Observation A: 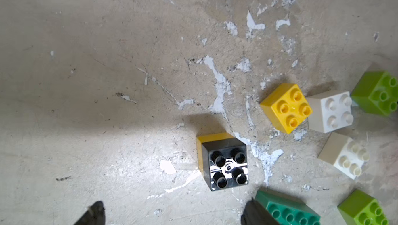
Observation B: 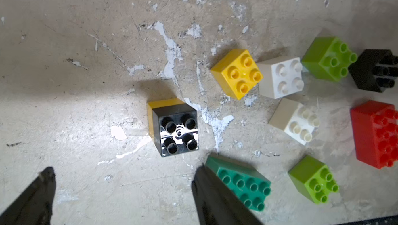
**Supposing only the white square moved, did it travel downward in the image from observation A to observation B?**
No.

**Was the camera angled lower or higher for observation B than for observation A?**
Lower.

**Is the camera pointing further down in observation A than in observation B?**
No.

